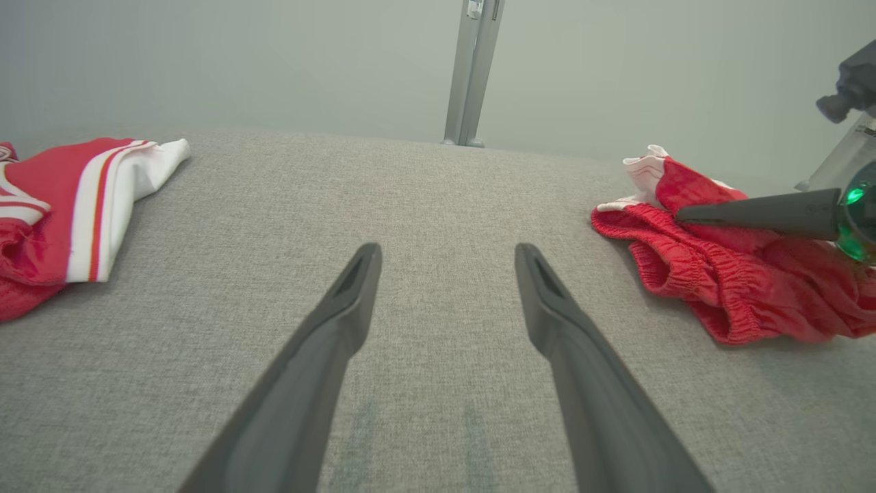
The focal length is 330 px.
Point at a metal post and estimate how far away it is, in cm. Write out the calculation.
Position in the image: (472, 69)
Endpoints: (453, 68), (488, 74)
Size in the image = √((488 − 453)² + (74 − 68)²) = 36 px
Real size ≈ 7.0 cm
Distance from the camera = focal length × real size / size in the image = 330 × 7.0 / 36 = 64.2 cm
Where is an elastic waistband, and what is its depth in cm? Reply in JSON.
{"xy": [685, 267], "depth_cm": 19.7}
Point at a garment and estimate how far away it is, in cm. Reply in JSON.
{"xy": [712, 301], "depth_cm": 19.5}
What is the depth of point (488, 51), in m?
0.620
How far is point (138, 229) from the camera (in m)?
0.213
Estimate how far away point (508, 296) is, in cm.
20.7
